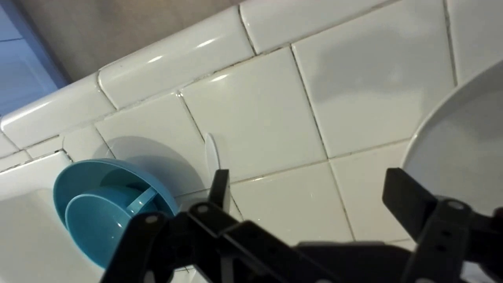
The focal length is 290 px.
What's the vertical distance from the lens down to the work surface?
9.6 inches

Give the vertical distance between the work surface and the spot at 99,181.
1.0 inches

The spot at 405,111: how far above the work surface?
0.0 inches

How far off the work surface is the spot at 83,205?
1.3 inches

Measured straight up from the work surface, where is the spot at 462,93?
1.0 inches

